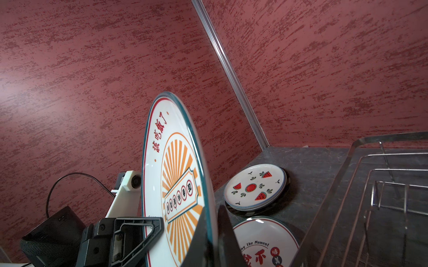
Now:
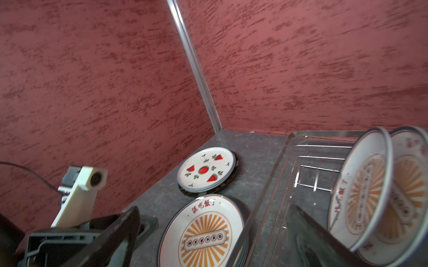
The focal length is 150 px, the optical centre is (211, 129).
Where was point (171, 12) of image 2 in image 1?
[213, 45]
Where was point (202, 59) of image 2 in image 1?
[242, 79]
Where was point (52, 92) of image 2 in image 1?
[128, 122]
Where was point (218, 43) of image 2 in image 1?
[257, 60]
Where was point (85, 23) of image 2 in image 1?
[149, 68]
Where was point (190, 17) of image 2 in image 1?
[229, 45]
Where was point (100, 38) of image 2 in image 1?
[159, 77]
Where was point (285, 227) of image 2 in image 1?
[365, 263]
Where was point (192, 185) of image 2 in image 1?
[239, 203]
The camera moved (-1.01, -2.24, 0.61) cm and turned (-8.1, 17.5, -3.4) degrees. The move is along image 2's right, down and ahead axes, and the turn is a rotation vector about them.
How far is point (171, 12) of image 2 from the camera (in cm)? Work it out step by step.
In image 1: (213, 45)
Lens distortion: small, but non-square pixels can throw off triangulation
Depth by eye ≈ 68.2 cm
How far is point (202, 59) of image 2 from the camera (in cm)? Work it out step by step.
In image 1: (242, 79)
Lens distortion: small, but non-square pixels can throw off triangulation
Depth by eye ≈ 73.7 cm
